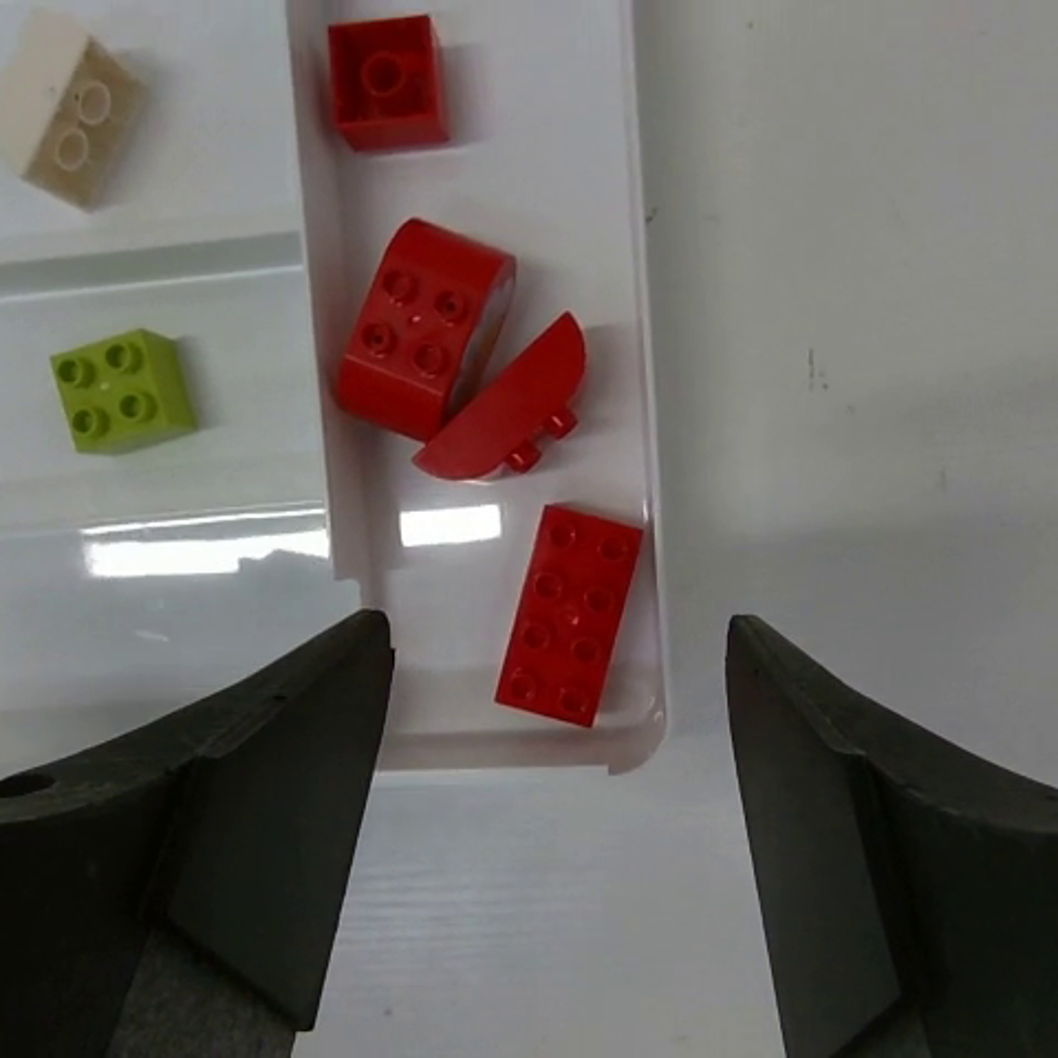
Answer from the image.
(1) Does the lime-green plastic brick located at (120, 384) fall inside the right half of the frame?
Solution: no
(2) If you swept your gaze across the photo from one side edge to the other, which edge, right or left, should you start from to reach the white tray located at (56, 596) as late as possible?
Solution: right
